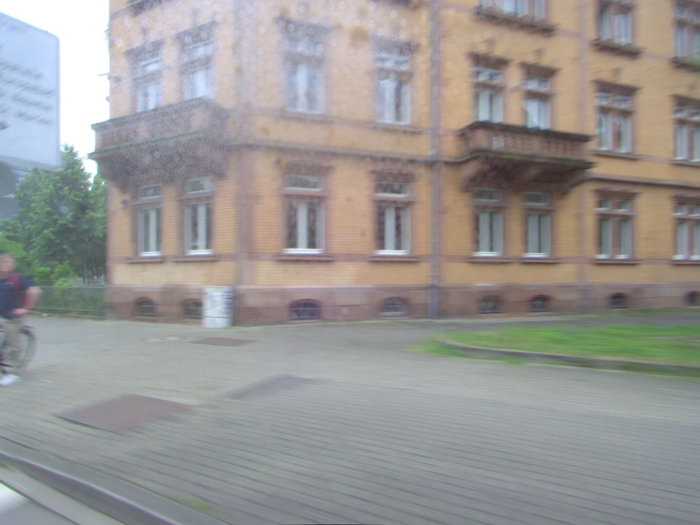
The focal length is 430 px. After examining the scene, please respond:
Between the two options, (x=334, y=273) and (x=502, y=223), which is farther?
(x=502, y=223)

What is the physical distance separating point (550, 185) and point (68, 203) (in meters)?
34.9

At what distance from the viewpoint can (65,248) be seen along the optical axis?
34.0 m

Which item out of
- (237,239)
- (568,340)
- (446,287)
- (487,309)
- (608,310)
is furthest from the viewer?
(608,310)

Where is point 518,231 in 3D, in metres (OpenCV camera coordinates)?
(5.39, -0.97, 14.11)

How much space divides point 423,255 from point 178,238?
7.18 metres

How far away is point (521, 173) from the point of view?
13.6 meters

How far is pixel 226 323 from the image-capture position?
1092cm

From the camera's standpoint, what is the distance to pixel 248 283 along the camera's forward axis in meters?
11.1

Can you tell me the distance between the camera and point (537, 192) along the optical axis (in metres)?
14.7

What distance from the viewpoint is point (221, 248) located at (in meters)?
11.4

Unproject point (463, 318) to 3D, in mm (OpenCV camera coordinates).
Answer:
(3424, 1632, 13144)

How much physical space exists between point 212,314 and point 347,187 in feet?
16.3

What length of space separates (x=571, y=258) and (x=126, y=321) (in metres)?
14.5

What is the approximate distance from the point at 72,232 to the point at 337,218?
31725 millimetres

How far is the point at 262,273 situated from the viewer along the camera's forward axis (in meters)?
11.2

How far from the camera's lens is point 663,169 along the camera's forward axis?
16.9m

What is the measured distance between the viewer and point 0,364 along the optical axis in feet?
20.1

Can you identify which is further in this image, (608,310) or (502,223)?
(608,310)

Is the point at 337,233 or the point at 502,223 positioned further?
the point at 502,223

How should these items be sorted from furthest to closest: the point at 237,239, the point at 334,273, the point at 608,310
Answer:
1. the point at 608,310
2. the point at 334,273
3. the point at 237,239

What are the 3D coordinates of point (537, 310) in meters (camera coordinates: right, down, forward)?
(6.16, 1.52, 14.42)

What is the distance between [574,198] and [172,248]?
43.2 feet
